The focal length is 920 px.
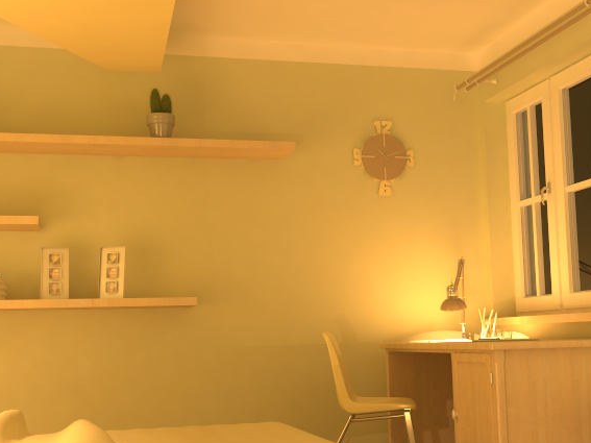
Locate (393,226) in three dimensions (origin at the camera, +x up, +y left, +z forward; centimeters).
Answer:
(-3, -55, 521)

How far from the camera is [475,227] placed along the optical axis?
5324 mm

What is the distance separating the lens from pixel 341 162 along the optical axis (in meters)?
5.18

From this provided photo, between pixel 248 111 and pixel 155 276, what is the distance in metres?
1.04

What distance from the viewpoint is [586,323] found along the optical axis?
14.0ft

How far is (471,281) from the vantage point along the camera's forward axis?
5275 millimetres

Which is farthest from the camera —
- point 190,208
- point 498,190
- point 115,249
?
point 498,190

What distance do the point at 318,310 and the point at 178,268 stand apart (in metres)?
0.79

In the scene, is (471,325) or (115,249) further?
(471,325)

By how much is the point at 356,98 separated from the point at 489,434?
225 cm

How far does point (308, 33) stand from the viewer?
5038 mm

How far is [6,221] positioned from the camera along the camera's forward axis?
4.43m

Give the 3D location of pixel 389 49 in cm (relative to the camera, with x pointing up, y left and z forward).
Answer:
(99, -54, 533)

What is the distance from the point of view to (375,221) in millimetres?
5187

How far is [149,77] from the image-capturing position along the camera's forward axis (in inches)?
196

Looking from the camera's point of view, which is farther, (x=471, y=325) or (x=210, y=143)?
(x=471, y=325)

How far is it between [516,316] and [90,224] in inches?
95.5

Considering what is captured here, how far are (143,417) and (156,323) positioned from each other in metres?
0.48

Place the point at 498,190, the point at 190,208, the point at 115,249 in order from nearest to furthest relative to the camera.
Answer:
1. the point at 115,249
2. the point at 190,208
3. the point at 498,190

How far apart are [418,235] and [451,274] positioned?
30 cm

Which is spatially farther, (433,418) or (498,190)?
(498,190)

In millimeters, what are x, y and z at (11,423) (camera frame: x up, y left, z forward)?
(-730, 1022, 3367)

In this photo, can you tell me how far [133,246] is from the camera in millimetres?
4860
